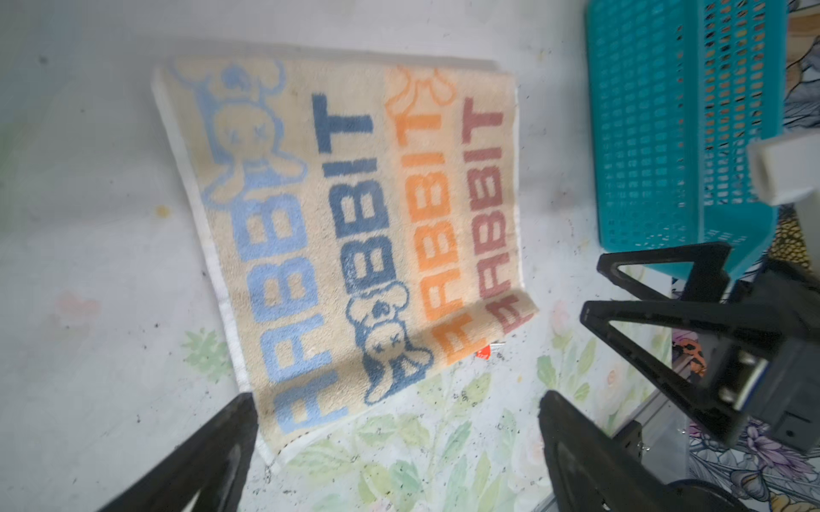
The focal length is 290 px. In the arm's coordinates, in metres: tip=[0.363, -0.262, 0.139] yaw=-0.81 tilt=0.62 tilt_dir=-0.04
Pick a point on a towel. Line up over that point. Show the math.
Towel: pixel (348, 169)
Spot straight below the gripper: (315, 314)
Error right in the image ~ 0.025 m
Error up in the image ~ 0.098 m
Image right, in the arm's axes = (cos(yaw), sin(yaw)) = (cos(-0.81), sin(-0.81)) = (0.689, -0.724)
Image up, in the arm's axes = (-sin(yaw), cos(yaw)) = (0.724, 0.689)
Move = error right * image right + error up * image up = 0.025 * (0.689, -0.724) + 0.098 * (0.724, 0.689) = (0.088, 0.049) m
Goal = tip + move = (0.363, -0.262) + (0.088, 0.049) = (0.451, -0.213) m
Distance to move = sqrt(0.088**2 + 0.049**2) = 0.101 m
Lined up before moving (within 0.02 m)? 0.101 >= 0.02, so no
